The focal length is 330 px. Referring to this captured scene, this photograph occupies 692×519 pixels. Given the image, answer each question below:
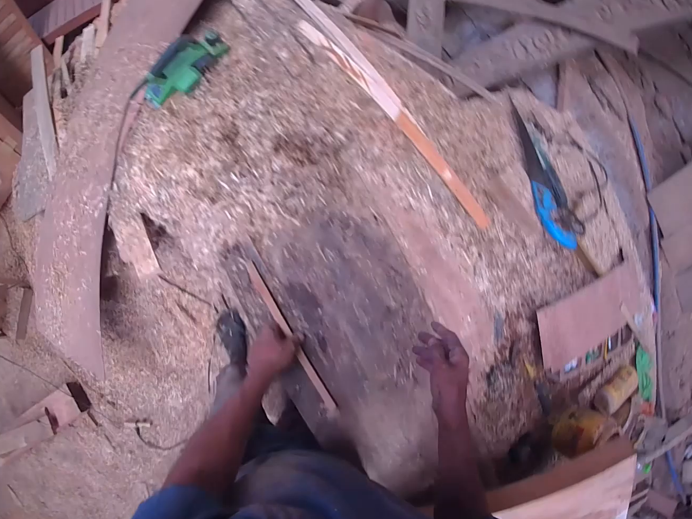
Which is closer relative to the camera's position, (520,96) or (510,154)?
(510,154)

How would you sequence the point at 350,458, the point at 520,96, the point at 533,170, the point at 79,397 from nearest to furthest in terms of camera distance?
the point at 350,458 < the point at 533,170 < the point at 520,96 < the point at 79,397

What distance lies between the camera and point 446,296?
29.73 inches

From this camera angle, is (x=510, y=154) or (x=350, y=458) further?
(x=510, y=154)

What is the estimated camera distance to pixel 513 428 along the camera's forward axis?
28.62 inches

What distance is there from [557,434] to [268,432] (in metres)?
0.831

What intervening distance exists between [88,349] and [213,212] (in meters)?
0.706

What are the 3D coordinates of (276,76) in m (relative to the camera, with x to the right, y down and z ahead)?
(-0.176, -0.493, 0.757)

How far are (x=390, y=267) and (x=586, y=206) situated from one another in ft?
1.959

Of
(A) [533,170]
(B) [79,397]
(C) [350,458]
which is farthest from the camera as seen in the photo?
(B) [79,397]

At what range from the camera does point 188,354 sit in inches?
47.90

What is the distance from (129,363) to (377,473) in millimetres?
1144

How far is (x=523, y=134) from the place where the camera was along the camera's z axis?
2.435 ft

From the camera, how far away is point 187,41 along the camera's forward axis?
635 millimetres

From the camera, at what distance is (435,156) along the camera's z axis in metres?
0.747

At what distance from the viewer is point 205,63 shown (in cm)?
67.1

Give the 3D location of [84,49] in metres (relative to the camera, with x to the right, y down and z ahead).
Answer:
(-1.132, -0.947, 0.850)

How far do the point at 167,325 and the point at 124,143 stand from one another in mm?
733

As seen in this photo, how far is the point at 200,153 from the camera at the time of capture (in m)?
0.698

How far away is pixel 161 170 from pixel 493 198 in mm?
835

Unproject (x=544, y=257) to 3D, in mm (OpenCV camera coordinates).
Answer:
(526, -5, 741)

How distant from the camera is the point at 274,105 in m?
0.736
